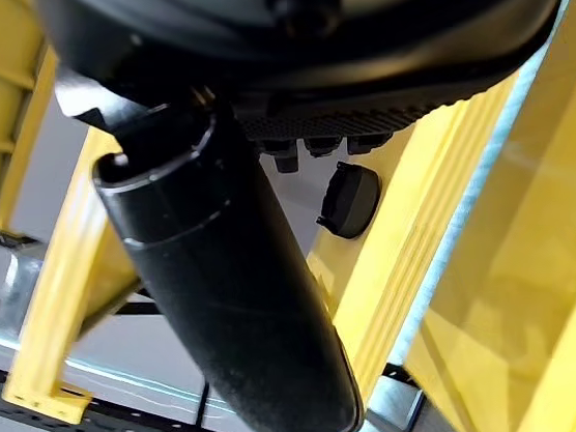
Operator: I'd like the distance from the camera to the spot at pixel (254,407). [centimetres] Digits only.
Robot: 7.2
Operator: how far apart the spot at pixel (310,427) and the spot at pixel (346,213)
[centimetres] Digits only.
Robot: 44.2
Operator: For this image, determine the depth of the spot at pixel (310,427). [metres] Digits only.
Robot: 0.079
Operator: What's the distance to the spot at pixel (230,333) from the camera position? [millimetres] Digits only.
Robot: 64
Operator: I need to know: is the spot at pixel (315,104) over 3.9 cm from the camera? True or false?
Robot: True.
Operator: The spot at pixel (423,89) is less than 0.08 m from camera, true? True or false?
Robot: True.
